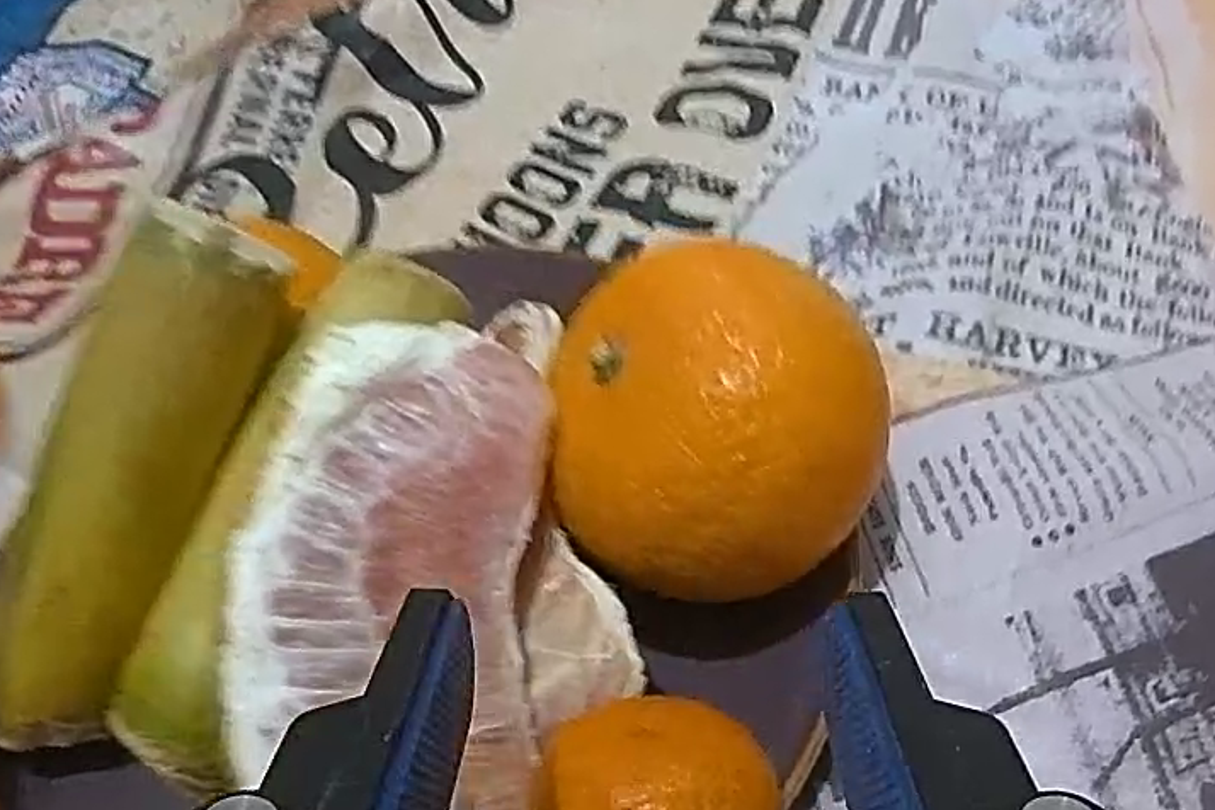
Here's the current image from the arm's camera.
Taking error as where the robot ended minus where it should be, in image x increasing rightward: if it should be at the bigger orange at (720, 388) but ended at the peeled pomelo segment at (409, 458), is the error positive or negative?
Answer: negative
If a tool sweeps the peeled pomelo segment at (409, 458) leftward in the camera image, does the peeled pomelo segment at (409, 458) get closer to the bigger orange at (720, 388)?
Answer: no
